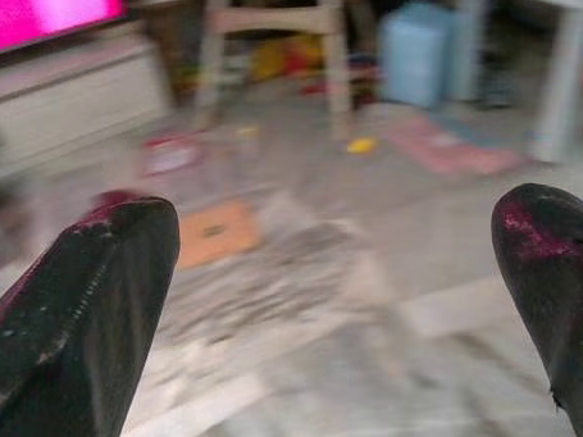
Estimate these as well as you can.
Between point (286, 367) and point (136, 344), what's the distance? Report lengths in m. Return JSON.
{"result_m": 0.996}
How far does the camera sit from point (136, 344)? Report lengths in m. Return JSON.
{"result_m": 0.085}
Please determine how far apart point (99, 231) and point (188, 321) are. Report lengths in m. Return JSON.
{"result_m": 1.135}
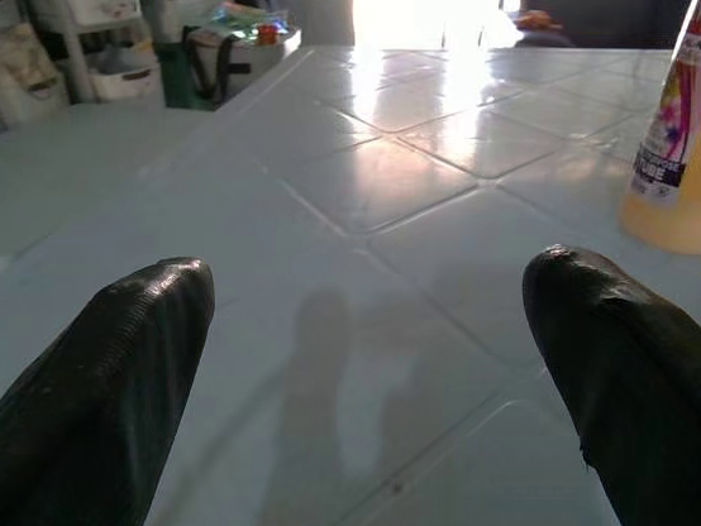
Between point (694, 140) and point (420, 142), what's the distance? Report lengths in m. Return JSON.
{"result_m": 0.187}
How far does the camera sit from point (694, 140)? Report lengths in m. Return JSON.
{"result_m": 0.244}
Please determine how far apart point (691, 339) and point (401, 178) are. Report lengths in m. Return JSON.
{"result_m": 0.274}
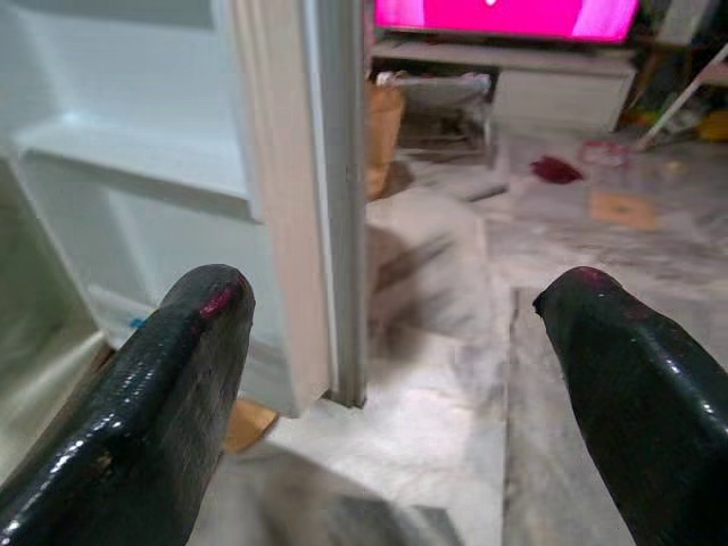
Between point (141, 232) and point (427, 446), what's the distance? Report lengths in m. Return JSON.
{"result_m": 0.672}
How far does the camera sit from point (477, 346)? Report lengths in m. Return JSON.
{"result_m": 1.147}
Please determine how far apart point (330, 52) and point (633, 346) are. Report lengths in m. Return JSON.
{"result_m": 0.390}
